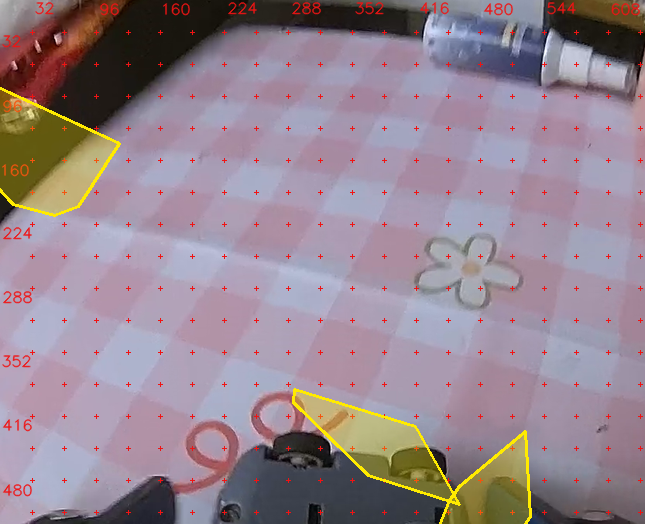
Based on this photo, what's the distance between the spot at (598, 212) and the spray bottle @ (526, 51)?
11.0 centimetres.
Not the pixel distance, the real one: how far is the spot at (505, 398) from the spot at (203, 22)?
35.6 centimetres.
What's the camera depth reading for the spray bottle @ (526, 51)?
28.8 centimetres.
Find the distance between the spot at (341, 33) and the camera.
37.8 centimetres.
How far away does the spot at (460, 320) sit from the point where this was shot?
20.2 centimetres.
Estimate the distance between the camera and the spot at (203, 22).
40.8 centimetres.
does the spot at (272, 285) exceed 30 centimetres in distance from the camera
No.
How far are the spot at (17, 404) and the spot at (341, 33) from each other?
30.5 centimetres.
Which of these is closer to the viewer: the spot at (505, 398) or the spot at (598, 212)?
The spot at (505, 398).
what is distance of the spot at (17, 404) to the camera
20.6 centimetres.
